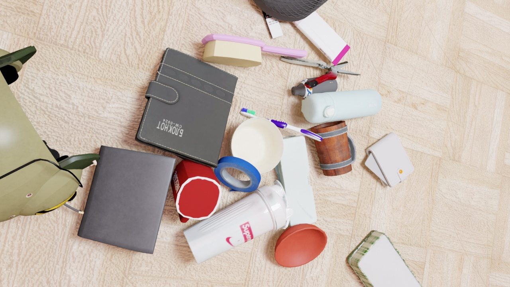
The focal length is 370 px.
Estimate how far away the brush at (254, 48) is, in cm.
76.2
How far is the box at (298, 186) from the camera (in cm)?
81.2
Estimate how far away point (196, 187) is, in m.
0.657
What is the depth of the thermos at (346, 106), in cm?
82.7
